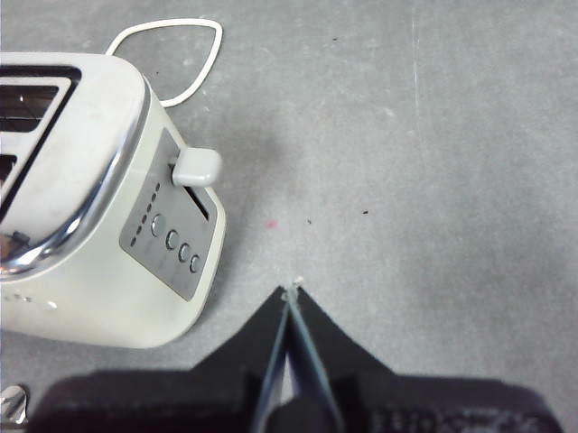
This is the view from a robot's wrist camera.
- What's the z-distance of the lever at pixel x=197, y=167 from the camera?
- The depth is 260 millimeters.
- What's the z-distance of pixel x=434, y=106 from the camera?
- The depth is 421 millimeters.
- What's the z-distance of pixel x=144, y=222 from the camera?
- The depth is 239 millimeters.
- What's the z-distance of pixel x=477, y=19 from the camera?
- The depth is 473 millimeters.
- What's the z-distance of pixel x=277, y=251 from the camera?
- The depth is 370 millimeters.
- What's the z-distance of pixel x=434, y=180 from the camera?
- The depth is 380 millimeters.
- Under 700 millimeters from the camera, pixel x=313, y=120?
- Yes
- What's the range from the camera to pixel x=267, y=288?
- Roughly 355 millimeters.
